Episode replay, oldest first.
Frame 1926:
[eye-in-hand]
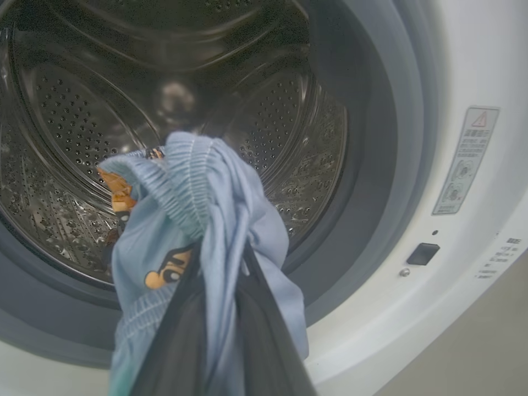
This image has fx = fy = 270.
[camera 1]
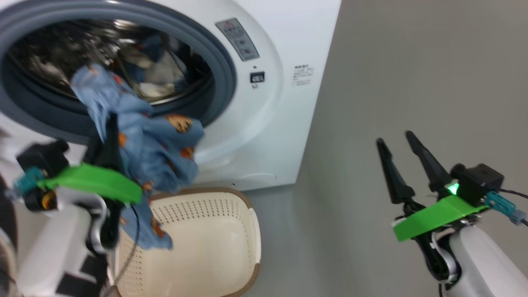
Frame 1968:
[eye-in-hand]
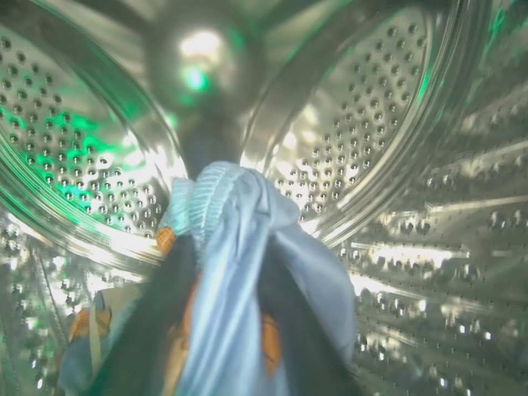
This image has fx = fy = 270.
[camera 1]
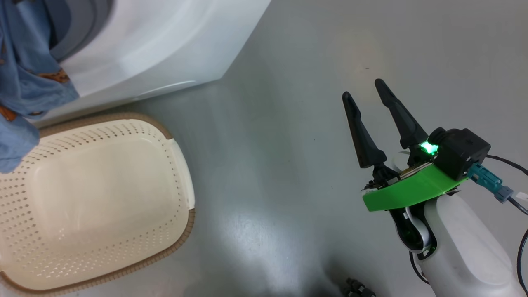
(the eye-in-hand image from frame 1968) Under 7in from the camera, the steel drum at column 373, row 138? no
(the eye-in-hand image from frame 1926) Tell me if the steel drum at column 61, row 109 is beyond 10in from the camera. yes
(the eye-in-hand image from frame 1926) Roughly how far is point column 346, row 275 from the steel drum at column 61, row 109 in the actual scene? I'd say 19.5in.
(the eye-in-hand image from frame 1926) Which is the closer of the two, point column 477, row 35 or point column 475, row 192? Point column 477, row 35 is nearer.
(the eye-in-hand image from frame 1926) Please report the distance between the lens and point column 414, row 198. The camera is 8.0in from point column 414, row 198.
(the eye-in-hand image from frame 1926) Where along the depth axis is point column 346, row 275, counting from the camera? Maybe 9.2in.
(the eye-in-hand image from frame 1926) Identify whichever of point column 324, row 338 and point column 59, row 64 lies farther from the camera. Point column 59, row 64, I'd say.
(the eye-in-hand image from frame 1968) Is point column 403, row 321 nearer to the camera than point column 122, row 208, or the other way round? Point column 403, row 321 is closer to the camera.
